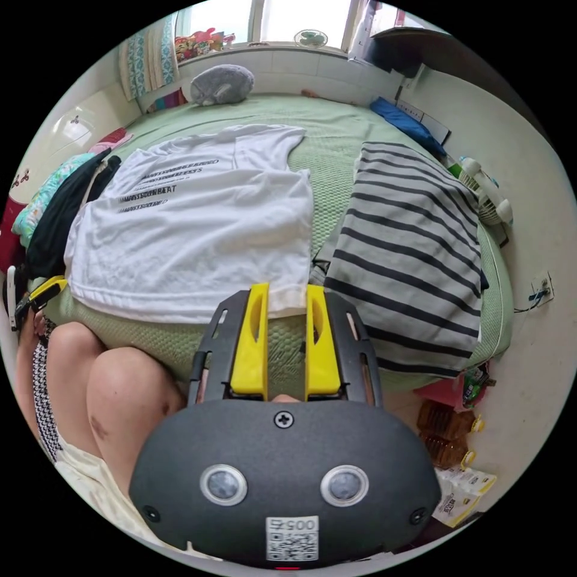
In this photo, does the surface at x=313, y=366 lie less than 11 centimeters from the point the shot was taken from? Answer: yes
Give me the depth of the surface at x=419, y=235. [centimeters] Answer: 16.1 centimeters
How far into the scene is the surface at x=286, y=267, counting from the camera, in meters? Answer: 0.178 meters
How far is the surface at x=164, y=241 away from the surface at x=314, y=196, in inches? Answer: 8.7 inches
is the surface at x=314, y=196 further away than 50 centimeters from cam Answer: no
